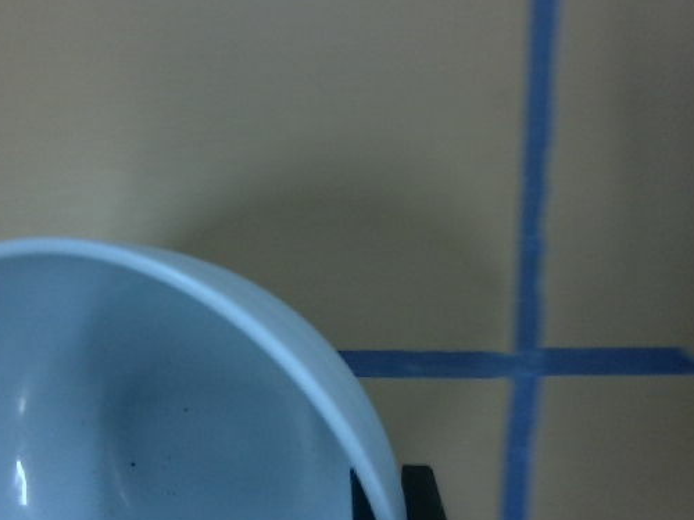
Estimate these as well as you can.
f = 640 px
**From the camera, how far is the spot at (586,31)?**
0.211 metres

**Depth of the spot at (17,278) from the viewer?**
0.155 metres

**Who is nearer to the camera, the spot at (150,268) or the spot at (45,501)?**
the spot at (150,268)

**please estimate depth for the spot at (97,491)**
0.175 metres

**Work out how far the spot at (340,434) is from the camera's viewpoint.**
0.128 metres

